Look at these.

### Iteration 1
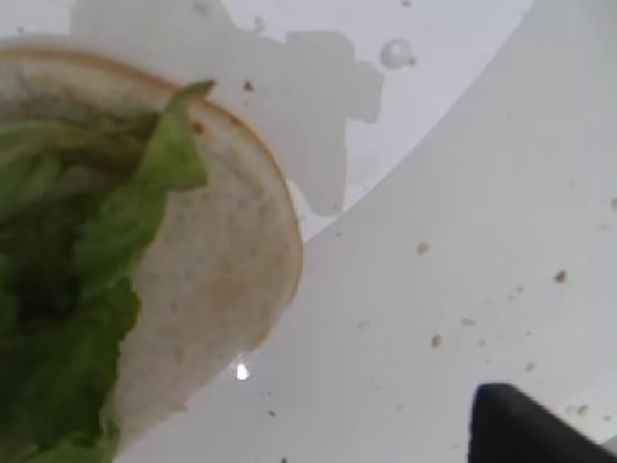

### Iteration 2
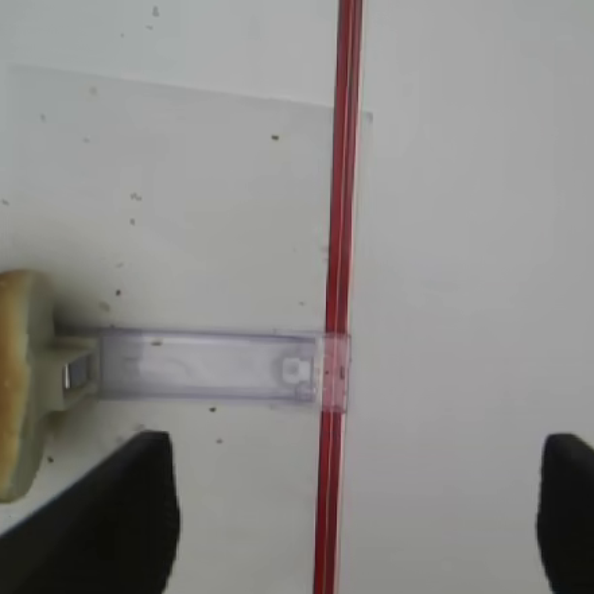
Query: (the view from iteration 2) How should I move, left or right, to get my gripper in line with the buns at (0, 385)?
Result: Left, no doubt.
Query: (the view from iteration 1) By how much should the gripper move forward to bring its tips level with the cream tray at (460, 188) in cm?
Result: Approx. 6 cm.
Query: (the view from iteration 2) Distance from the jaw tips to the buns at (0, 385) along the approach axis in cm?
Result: About 10 cm, forward only.
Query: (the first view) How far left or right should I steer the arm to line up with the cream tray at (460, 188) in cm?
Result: 5 cm right, approximately.
